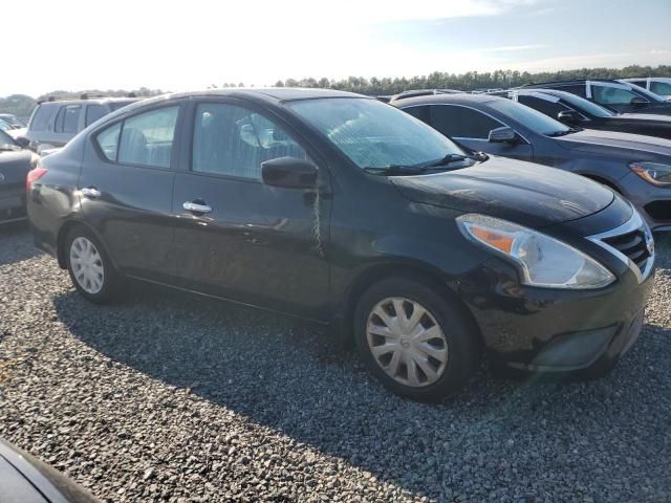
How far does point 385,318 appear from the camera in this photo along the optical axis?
312cm

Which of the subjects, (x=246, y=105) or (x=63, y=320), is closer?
(x=246, y=105)

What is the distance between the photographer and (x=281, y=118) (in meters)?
3.54

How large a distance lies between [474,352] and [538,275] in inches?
20.2

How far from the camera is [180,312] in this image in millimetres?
4590

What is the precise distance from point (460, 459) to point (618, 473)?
678mm

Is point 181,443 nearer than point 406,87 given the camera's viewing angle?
Yes

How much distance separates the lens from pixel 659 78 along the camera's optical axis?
16.4 meters

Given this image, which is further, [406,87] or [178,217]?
[406,87]

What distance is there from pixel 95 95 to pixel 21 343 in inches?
324

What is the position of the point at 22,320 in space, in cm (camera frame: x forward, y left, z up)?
(455, 249, -55)

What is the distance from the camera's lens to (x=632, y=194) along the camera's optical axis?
5664 mm

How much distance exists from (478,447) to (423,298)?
0.77 metres

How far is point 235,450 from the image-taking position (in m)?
2.80

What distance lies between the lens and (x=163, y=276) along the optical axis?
416cm

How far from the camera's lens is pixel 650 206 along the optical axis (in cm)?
563

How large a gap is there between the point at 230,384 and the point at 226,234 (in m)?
0.93

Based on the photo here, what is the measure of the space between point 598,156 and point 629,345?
3.45m

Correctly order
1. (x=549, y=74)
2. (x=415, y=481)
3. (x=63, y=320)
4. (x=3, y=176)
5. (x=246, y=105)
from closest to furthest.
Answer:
(x=415, y=481) < (x=246, y=105) < (x=63, y=320) < (x=3, y=176) < (x=549, y=74)

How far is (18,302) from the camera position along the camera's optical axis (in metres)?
4.97

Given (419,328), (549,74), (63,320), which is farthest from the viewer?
(549,74)

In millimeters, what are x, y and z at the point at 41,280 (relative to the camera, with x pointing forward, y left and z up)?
(5582, 2865, -281)

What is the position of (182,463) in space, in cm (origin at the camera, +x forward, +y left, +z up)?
(271, 72, -100)
